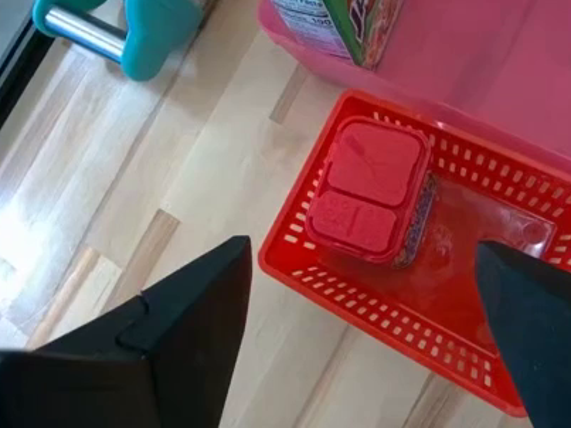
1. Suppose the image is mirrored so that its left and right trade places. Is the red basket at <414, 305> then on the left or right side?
left
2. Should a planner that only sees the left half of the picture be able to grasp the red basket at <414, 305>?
no
